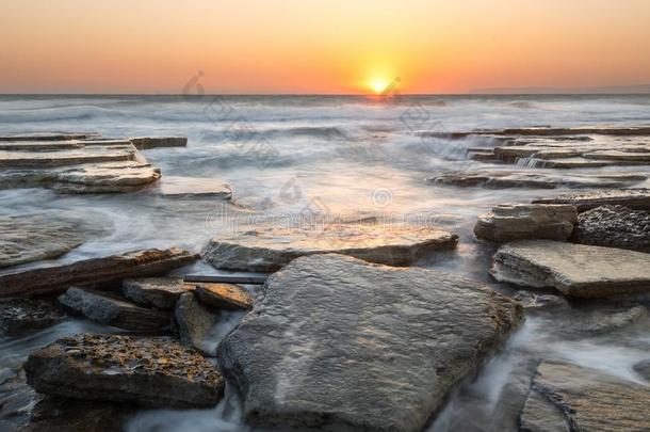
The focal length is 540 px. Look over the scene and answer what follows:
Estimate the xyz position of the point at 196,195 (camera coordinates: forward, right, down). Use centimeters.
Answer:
(431, -102, -16)

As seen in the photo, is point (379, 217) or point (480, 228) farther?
point (379, 217)

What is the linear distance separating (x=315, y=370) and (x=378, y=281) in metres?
0.67

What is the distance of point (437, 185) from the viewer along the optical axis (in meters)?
5.67

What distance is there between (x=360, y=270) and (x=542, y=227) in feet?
4.13

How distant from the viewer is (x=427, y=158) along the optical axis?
873cm

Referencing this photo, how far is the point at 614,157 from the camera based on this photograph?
5.76 m

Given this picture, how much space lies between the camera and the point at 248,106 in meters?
31.9

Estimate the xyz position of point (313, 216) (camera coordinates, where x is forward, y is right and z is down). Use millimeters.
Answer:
(4180, -87, 0)

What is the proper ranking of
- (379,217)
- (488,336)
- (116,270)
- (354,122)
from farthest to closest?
(354,122) → (379,217) → (116,270) → (488,336)

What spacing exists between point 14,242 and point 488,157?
6008mm

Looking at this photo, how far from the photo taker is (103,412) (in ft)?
5.39

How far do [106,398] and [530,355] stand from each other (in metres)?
1.49

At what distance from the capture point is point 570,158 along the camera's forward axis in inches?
238

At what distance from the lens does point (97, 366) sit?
169 centimetres

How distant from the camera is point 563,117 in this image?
1959 centimetres

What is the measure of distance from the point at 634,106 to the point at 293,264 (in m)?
32.6

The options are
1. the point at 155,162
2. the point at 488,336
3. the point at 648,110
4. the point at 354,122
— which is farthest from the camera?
the point at 648,110

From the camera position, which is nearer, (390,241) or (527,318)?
(527,318)

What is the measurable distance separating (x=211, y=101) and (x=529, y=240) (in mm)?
41525

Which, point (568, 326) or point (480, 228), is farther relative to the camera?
point (480, 228)

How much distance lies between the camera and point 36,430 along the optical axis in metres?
1.57

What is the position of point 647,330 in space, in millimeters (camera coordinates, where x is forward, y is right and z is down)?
(2141, 1277, 452)
